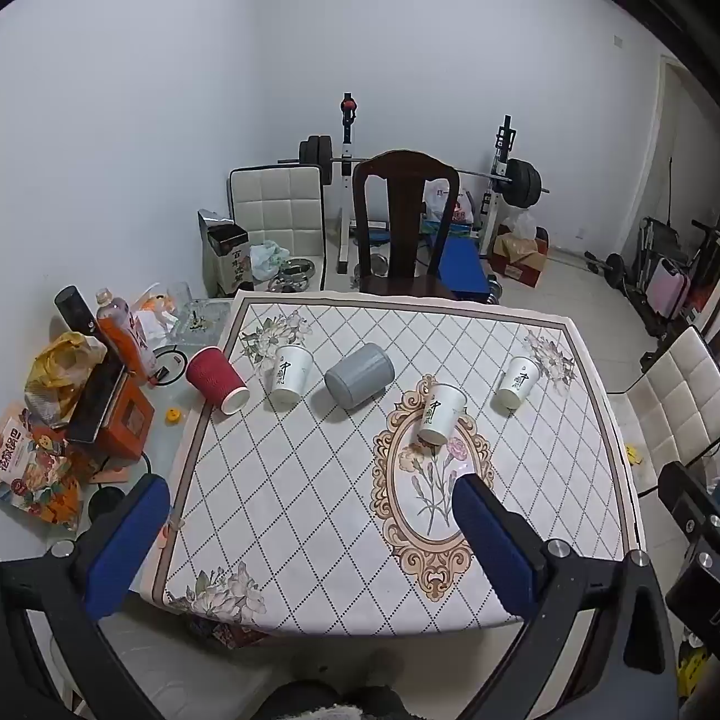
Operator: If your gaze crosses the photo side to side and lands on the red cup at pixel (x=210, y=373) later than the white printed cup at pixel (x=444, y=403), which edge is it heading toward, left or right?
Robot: Left.
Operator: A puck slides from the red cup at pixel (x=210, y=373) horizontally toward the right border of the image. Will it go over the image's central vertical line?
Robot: Yes.
